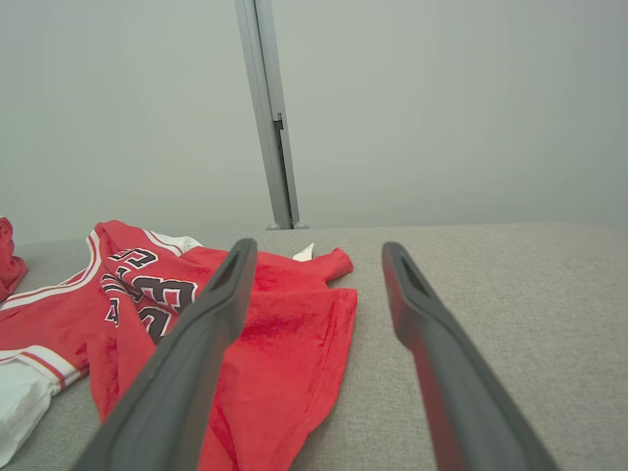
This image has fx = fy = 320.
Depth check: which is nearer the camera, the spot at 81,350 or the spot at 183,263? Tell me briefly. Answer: Going with the spot at 81,350.
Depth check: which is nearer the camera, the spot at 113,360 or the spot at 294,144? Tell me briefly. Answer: Going with the spot at 113,360.
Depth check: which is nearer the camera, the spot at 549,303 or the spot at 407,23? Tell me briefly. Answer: Going with the spot at 549,303.
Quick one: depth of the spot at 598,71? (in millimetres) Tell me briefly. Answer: Approximately 550 mm.
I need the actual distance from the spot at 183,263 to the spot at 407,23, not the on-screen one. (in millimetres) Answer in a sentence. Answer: I'd say 570 mm.
